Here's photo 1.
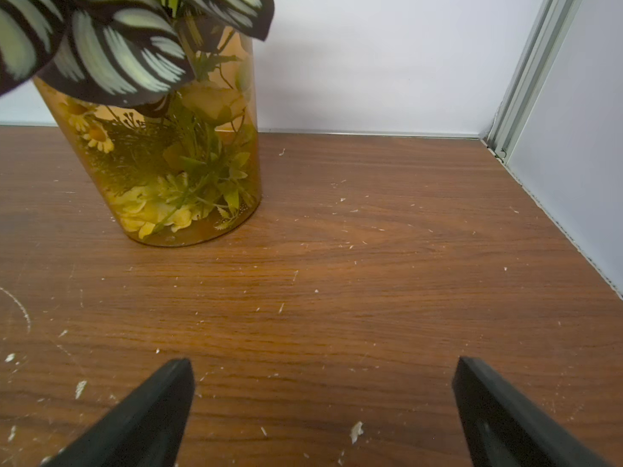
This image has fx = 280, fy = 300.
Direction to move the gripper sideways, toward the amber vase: left.
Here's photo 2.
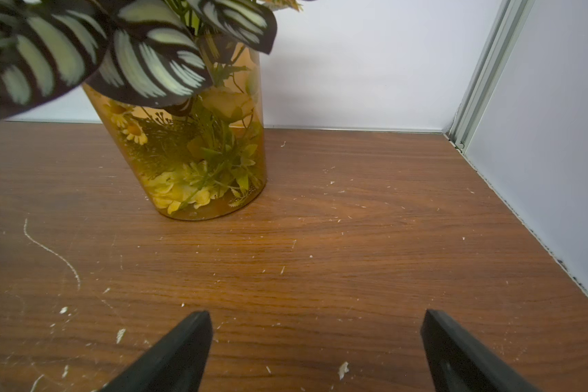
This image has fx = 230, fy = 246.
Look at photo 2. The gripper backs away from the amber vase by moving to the right.
